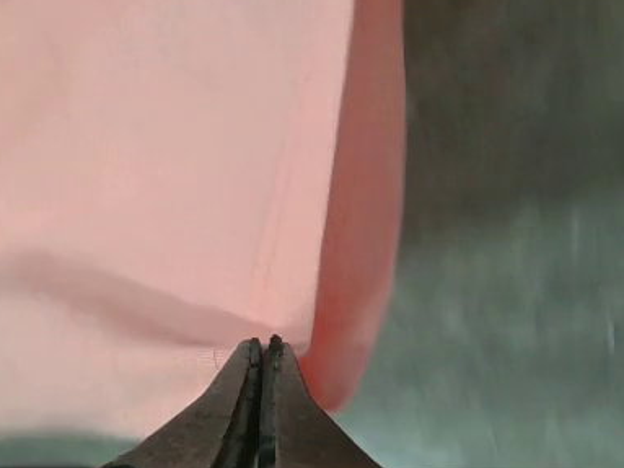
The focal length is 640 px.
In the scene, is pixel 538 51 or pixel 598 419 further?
pixel 538 51

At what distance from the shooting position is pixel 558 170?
0.39 m

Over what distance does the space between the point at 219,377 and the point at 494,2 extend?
1.231 feet

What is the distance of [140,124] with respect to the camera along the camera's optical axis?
34.4 cm

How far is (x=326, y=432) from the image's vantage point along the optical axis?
0.295ft

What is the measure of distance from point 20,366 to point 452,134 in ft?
1.00

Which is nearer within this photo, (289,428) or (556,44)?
(289,428)

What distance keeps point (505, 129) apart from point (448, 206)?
58mm

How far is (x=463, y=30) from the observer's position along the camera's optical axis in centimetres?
42.8

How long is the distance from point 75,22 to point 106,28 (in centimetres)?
1.9

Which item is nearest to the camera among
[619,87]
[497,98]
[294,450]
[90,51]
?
[294,450]

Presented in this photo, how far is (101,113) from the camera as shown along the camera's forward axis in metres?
0.35

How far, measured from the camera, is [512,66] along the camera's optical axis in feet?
1.35

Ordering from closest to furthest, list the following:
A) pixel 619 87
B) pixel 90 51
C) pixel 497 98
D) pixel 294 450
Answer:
pixel 294 450
pixel 90 51
pixel 619 87
pixel 497 98

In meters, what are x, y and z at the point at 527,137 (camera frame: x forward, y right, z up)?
(0.402, 0.132, 0.059)

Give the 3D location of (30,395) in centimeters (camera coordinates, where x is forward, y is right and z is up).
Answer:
(37.0, -16.9, -9.6)

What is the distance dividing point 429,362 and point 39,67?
0.29m

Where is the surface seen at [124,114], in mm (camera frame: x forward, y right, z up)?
(346, -101, 64)

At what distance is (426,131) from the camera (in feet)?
1.40

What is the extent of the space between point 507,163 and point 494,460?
0.596 ft

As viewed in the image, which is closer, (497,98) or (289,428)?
(289,428)

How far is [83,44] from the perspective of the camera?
0.35m

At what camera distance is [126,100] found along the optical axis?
346mm
